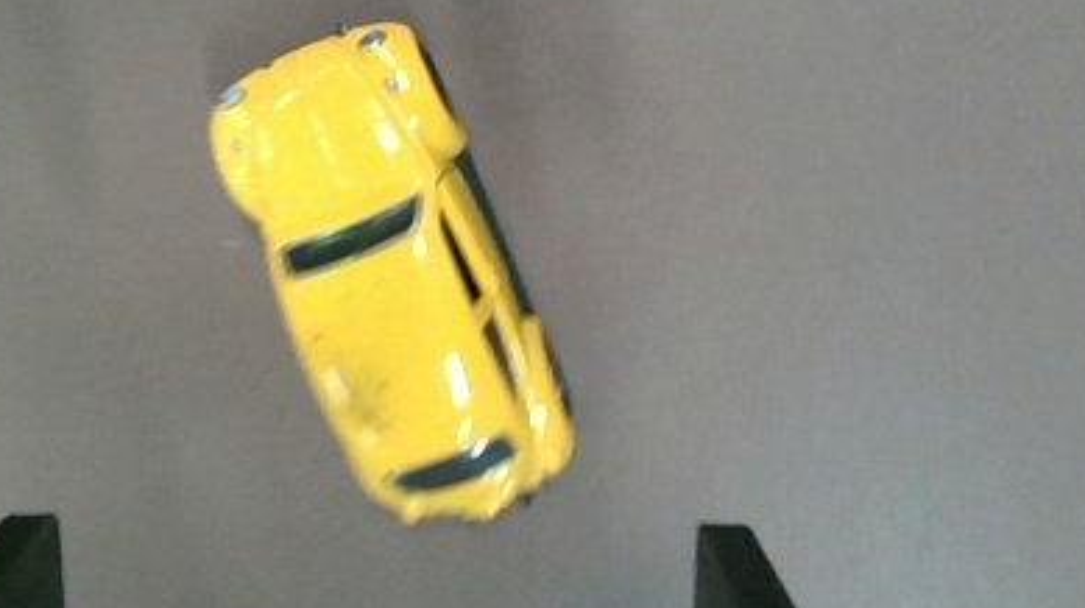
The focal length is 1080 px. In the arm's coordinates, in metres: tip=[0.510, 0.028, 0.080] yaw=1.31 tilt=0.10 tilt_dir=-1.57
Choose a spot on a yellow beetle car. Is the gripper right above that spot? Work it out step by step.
Yellow beetle car: pixel (391, 310)
Where the gripper would land: (420, 436)
Offset right in the picture ≈ -0.005 m
Offset up in the picture ≈ 0.024 m
Picture right, in the arm's axes = (cos(yaw), sin(yaw)) = (cos(1.31), sin(1.31)) = (0.258, 0.966)
Picture up, in the arm's axes = (-sin(yaw), cos(yaw)) = (-0.966, 0.258)
Move = offset right × picture right + offset up × picture up = -0.005 × (0.258, 0.966) + 0.024 × (-0.966, 0.258) = (-0.024, 0.001) m
Target = tip + move = (0.510, 0.028) + (-0.024, 0.001) = (0.486, 0.029) m
Length of the move = √((-0.024)² + 0.001²) = 0.024 m
Lined up (within 0.02 m)? 0.024 ≥ 0.02, so no
